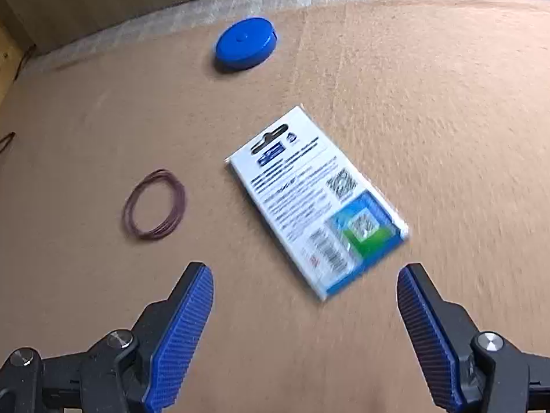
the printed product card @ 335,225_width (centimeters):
5.7
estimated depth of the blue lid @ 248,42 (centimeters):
26.4
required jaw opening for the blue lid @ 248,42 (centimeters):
5.1
